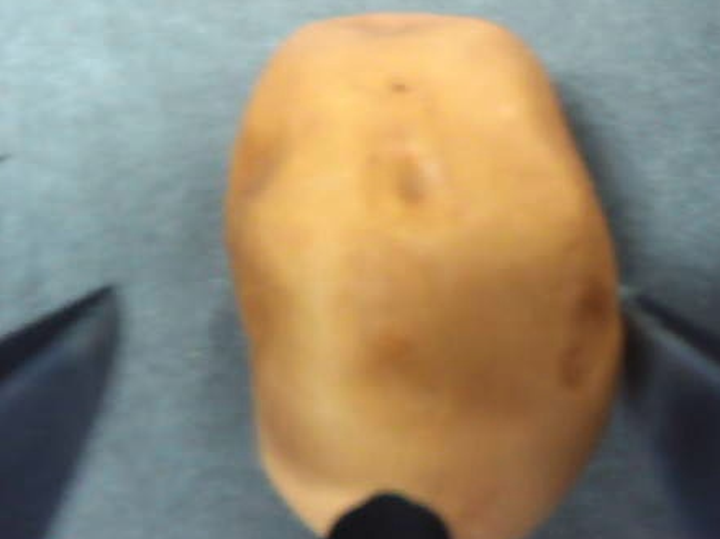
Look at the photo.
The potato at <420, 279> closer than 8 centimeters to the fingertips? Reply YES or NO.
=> YES
